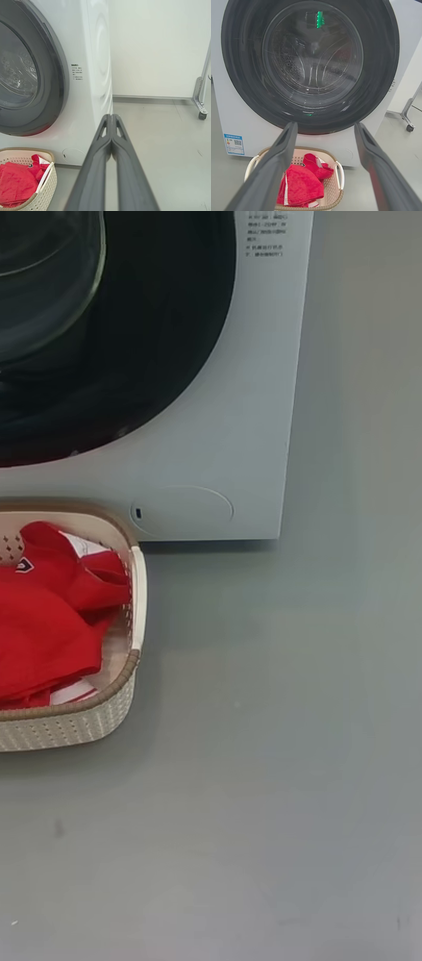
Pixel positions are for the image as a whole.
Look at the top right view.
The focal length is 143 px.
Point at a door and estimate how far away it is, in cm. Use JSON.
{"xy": [311, 64], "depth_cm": 40.4}
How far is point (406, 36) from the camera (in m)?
0.358
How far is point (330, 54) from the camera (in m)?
0.390
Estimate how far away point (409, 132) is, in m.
0.903
